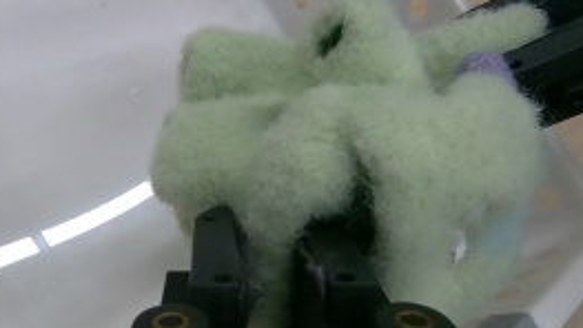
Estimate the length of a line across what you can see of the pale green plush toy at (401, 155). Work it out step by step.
Physical size ≈ 8.0 cm
Edges: (156, 193), (539, 134)
Size in pixels = √((539 − 156)² + (193 − 134)²) = 388 px
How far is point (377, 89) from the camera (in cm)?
8.5
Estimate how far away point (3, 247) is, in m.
0.17
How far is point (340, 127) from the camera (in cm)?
8.1
